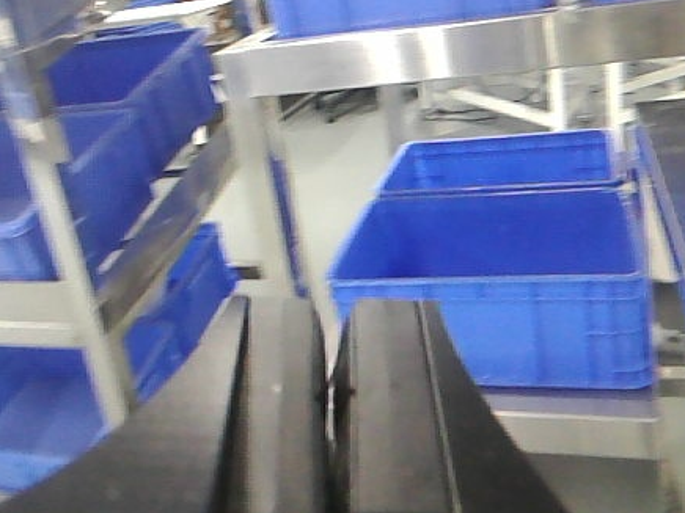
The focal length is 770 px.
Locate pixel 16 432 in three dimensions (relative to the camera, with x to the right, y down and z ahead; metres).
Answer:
(-0.608, 0.327, 1.471)

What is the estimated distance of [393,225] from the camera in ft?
4.380

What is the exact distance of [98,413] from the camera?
1.477 metres

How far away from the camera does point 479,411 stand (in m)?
0.090

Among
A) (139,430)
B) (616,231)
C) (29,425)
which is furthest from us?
(29,425)

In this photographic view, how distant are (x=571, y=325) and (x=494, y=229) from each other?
1.083ft

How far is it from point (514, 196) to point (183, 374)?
1.244 m

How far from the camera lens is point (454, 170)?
1607mm

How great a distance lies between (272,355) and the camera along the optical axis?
102mm

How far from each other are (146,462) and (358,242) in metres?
1.120

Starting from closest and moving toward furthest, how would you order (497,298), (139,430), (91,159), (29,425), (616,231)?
(139,430)
(497,298)
(91,159)
(616,231)
(29,425)

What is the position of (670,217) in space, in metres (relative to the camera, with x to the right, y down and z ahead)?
(0.234, -0.029, 0.569)

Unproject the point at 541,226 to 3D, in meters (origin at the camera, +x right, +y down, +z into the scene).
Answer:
(0.330, -0.051, 1.309)

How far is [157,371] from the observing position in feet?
4.438

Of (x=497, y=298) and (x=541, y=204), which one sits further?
(x=541, y=204)

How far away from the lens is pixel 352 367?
0.097 metres

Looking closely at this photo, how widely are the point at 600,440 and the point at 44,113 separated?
2.651 ft

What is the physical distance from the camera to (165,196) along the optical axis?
123.7 centimetres

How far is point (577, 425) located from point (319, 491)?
97.6cm

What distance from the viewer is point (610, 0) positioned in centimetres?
82.4

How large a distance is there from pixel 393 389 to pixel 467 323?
979 millimetres

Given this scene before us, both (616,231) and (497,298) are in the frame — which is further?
(616,231)
